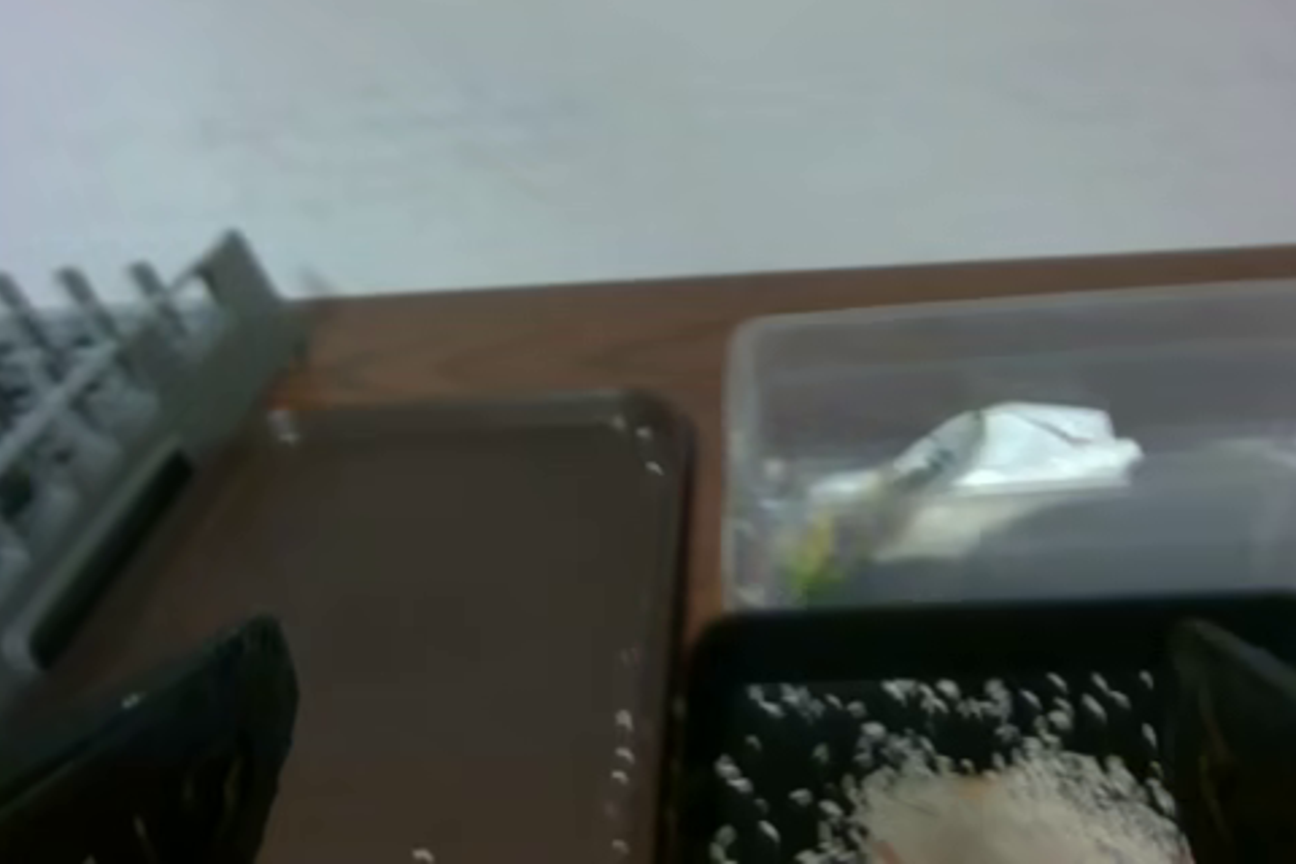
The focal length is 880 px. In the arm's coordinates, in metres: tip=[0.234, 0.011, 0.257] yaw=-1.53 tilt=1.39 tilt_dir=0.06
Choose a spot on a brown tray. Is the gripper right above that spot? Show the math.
Brown tray: at (454, 535)
Going straight down, the gripper lands: below the picture
Error right in the picture ≈ -0.176 m
Error up in the picture ≈ 0.280 m
Picture right, in the arm's axes = (cos(yaw), sin(yaw)) = (cos(-1.53), sin(-1.53)) = (0.041, -0.999)
Picture up, in the arm's axes = (-sin(yaw), cos(yaw)) = (0.999, 0.041)
Move = error right * picture right + error up * picture up = -0.176 * (0.041, -0.999) + 0.280 * (0.999, 0.041) = (0.273, 0.187) m
Goal = tip + move = (0.234, 0.011) + (0.273, 0.187) = (0.507, 0.198) m
Length of the move = sqrt(0.273^2 + 0.187^2) = 0.331 m
Lined up (within 0.02 m)? 0.331 >= 0.02, so no
